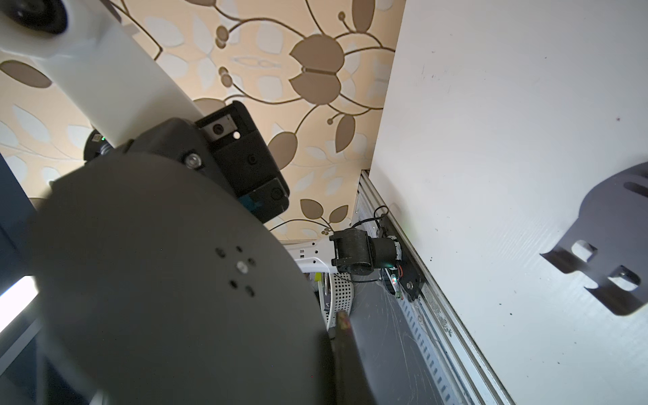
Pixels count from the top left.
What's the depth of the spot at column 574, row 222 in this frame?
192 mm

the depth at the spot at column 489, row 154?
293 mm

What depth would a depth sensor at the camera report for the spot at column 262, row 55?
559 mm

Hey, which is nearer the camera, the spot at column 374, row 235 or the spot at column 391, row 180?
The spot at column 391, row 180

Let me know the depth of the spot at column 168, row 54.
530 mm

